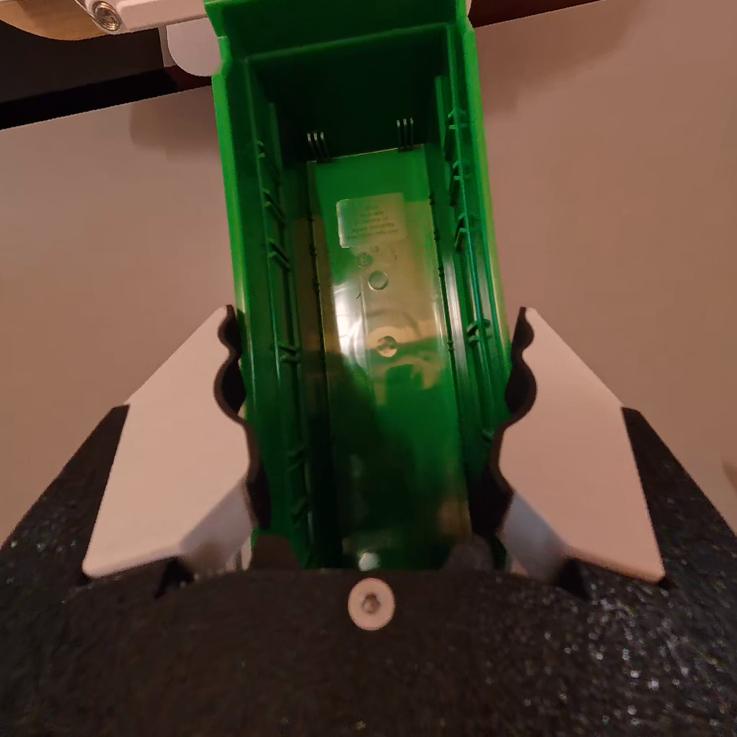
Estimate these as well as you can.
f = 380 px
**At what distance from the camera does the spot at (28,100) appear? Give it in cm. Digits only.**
29.0

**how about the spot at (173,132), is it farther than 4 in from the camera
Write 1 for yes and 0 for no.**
1

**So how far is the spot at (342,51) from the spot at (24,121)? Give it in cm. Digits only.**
30.0

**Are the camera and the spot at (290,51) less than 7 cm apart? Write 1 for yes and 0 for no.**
0

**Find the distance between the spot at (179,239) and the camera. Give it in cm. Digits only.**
28.4

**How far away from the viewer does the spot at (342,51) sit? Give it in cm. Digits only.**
16.7

